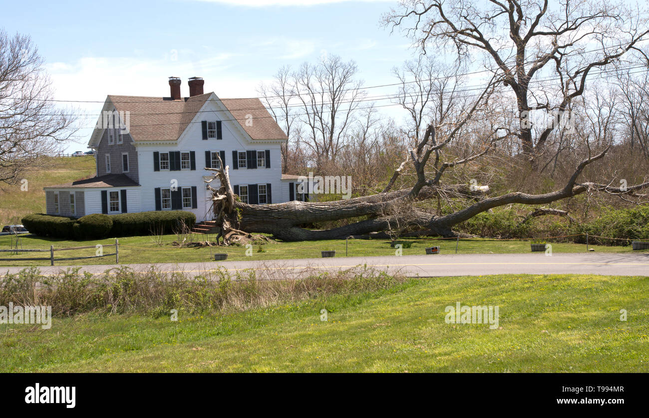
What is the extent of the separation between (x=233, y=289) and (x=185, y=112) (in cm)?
2862

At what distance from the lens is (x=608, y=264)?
16.0 meters

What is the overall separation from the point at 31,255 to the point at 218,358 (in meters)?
18.4

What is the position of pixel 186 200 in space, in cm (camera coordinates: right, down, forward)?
(-979, -58, 3741)

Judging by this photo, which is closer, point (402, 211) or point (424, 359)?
point (424, 359)

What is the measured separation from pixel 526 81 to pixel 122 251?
77.7 ft

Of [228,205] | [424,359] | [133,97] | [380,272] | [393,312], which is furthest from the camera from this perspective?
[133,97]

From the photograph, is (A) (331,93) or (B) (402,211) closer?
(B) (402,211)

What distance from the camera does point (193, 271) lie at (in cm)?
1686

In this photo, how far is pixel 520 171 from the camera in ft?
101

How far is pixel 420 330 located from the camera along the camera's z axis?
925 centimetres

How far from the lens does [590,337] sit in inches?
305

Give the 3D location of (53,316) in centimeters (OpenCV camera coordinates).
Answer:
(-653, 259, 1271)

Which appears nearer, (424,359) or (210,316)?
(424,359)

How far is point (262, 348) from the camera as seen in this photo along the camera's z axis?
29.5 ft

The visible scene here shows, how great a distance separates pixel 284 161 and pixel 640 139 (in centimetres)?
3400

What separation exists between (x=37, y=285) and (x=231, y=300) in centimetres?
591

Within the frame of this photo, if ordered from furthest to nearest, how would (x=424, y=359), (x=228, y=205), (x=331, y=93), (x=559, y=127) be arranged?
(x=331, y=93), (x=559, y=127), (x=228, y=205), (x=424, y=359)

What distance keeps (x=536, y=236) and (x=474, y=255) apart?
591cm

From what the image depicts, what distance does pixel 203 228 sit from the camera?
33.8 meters

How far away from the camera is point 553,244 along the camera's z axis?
71.8ft

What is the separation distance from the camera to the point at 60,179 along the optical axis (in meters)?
61.3

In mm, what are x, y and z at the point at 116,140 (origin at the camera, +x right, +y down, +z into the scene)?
(-15201, -5006, 38469)
